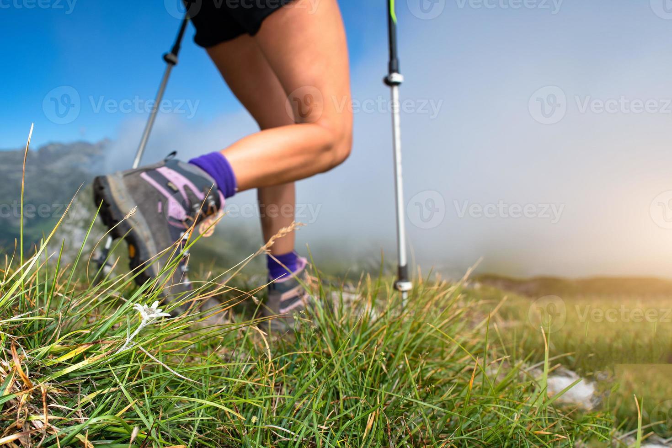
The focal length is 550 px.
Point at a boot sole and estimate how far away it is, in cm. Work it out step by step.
Position in the image: (125, 227)
Endpoints: (101, 177), (152, 277)
Apparent size = √((152 − 101)² + (277 − 177)²) = 112 px
Physical size ≈ 18.5 cm
Distance = focal length × physical size / apparent size = 550 × 18.5 / 112 = 90.8 cm
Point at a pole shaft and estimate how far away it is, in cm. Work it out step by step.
Position in the image: (398, 178)
Endpoints: (394, 85), (404, 279)
Apparent size = √((404 − 394)² + (279 − 85)²) = 194 px
Physical size ≈ 43.9 cm
Distance = focal length × physical size / apparent size = 550 × 43.9 / 194 = 124.5 cm
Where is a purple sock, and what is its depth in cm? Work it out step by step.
Position in the image: (218, 172)
Endpoints: (203, 155), (235, 193)
Apparent size = √((235 − 203)² + (193 − 155)²) = 50 px
Physical size ≈ 8.8 cm
Distance = focal length × physical size / apparent size = 550 × 8.8 / 50 = 96.8 cm
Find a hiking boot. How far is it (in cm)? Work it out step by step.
Position in the image: (158, 216)
Endpoints: (147, 167), (181, 310)
Apparent size = √((181 − 147)² + (310 − 167)²) = 147 px
Physical size ≈ 24.7 cm
Distance = focal length × physical size / apparent size = 550 × 24.7 / 147 = 92.4 cm
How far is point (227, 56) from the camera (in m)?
1.31
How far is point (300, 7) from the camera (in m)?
1.00
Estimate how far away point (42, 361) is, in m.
0.57
